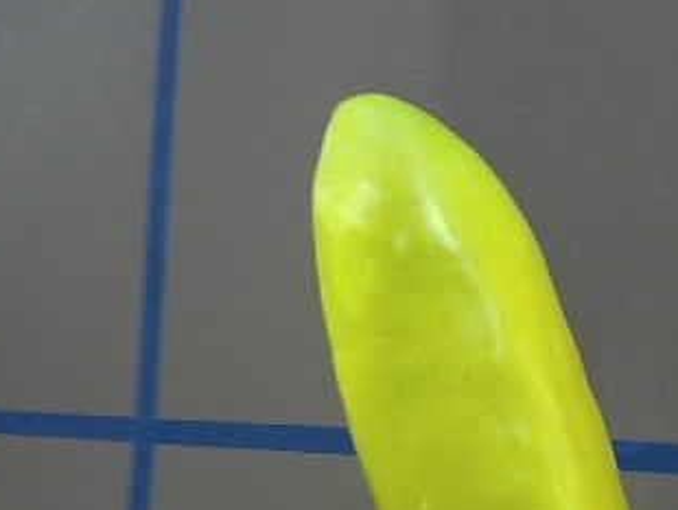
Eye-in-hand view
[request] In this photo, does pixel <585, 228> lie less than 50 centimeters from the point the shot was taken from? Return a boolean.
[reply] true
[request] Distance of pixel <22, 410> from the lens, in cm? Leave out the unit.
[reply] 44.4
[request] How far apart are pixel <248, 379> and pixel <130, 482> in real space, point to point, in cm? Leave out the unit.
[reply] 6.6
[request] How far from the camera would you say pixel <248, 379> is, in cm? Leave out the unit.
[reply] 39.5
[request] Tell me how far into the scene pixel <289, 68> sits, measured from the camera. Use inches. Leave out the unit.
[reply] 16.3
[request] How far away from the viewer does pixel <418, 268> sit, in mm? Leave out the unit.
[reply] 150
